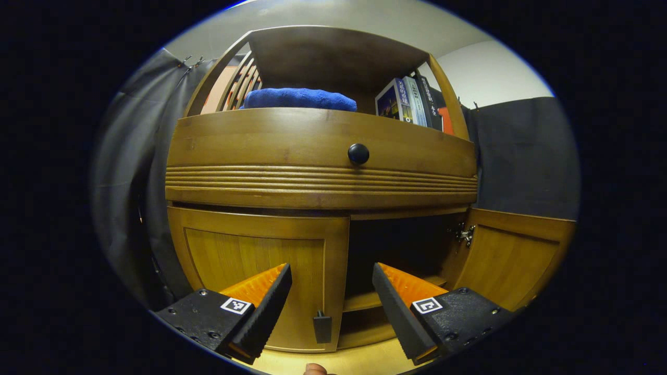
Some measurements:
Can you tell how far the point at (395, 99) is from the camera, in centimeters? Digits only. 36.6
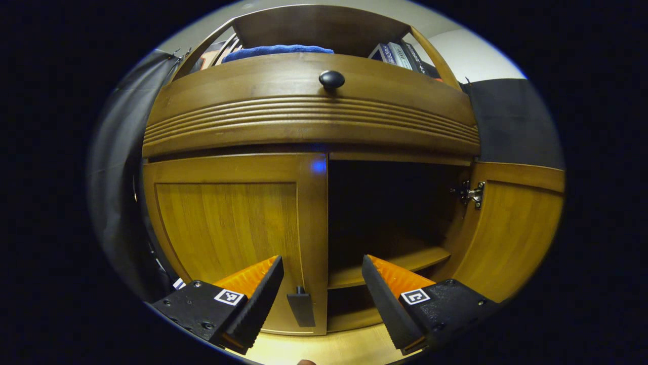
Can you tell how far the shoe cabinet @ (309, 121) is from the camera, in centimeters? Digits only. 14.4
